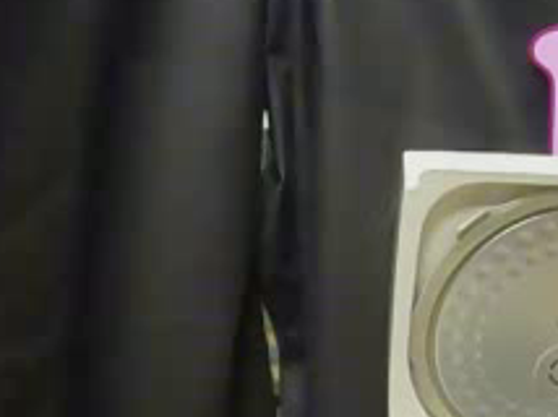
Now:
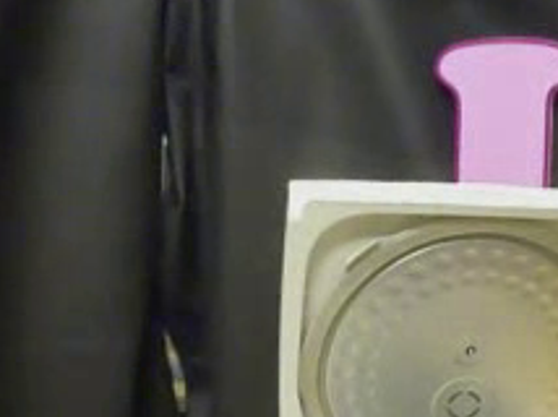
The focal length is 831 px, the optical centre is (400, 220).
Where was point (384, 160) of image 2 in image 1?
[481, 139]
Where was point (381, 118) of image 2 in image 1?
[478, 99]
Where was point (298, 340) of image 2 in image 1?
[410, 304]
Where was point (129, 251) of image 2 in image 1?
[232, 225]
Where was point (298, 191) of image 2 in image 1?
[413, 160]
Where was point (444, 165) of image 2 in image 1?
[540, 144]
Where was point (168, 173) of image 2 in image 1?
[270, 150]
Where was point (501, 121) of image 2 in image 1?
out of view
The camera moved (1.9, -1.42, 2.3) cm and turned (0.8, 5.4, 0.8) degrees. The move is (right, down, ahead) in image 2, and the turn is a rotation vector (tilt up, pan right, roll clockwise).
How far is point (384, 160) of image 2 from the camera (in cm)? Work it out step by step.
In image 1: (481, 139)
Lens distortion: too large to triangulate
Depth by eye ≈ 87.3 cm
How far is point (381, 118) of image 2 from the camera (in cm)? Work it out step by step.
In image 1: (478, 99)
Lens distortion: too large to triangulate
Depth by eye ≈ 87.4 cm
